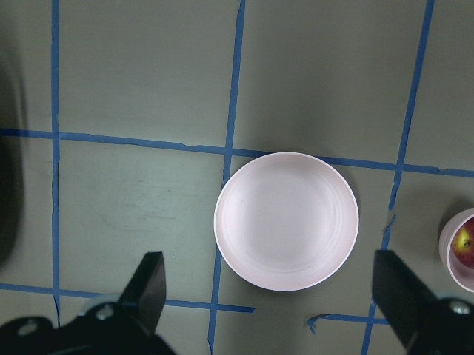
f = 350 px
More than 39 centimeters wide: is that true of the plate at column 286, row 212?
nope
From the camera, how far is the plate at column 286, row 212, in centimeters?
49.4 centimeters
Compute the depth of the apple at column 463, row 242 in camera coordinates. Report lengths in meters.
0.484 meters
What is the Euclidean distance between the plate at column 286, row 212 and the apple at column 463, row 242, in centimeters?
25.0 centimeters
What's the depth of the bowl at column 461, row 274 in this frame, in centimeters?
48.2 centimeters
